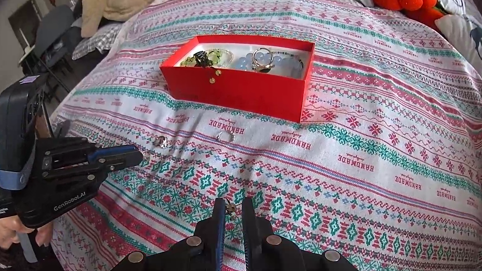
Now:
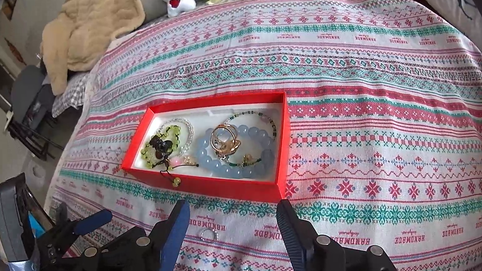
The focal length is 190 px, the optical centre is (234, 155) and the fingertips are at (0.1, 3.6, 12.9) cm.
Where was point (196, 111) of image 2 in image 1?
[238, 45]
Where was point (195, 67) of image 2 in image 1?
[238, 26]
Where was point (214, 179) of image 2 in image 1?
[253, 72]
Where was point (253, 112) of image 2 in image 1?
[287, 53]
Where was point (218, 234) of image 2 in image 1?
[235, 136]
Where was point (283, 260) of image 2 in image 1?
[296, 166]
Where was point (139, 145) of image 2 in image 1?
[181, 59]
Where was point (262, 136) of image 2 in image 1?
[294, 63]
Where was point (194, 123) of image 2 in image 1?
[235, 52]
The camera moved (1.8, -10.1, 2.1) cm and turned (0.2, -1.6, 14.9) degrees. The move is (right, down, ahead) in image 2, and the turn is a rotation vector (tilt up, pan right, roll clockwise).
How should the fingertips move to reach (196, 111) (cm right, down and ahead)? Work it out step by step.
Match in image 1: (238, 45)
Lens distortion: too large to triangulate
Depth by eye ≈ 21.7 cm
Right of the camera ≈ -4.5 cm
Down from the camera ≈ -5.1 cm
Offset = (right, down, depth) − fingertips = (-4.5, -5.1, 21.7) − (0.1, 3.6, 12.9) = (-4.6, -8.7, 8.8) cm
Between the fingers? no
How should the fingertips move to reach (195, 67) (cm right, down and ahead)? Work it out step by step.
Match in image 1: (238, 26)
Lens distortion: too large to triangulate
Depth by eye ≈ 30.0 cm
Right of the camera ≈ -6.8 cm
Down from the camera ≈ -15.1 cm
Offset = (right, down, depth) − fingertips = (-6.8, -15.1, 30.0) − (0.1, 3.6, 12.9) = (-6.9, -18.7, 17.1) cm
Between the fingers? no
